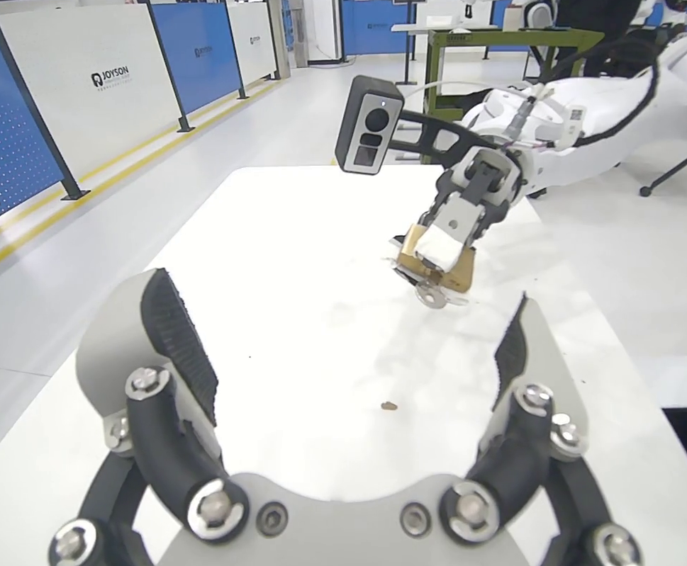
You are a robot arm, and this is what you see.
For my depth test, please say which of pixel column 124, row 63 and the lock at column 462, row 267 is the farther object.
pixel column 124, row 63
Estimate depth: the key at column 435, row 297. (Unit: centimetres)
20.3cm
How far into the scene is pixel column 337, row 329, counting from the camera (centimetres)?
37.9cm
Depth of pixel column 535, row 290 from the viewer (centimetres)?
40.4cm
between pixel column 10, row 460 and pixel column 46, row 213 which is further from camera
pixel column 46, row 213
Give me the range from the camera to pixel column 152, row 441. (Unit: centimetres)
6.9cm
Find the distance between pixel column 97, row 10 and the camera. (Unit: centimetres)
214.6cm
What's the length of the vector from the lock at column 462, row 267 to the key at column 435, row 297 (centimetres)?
2.4cm
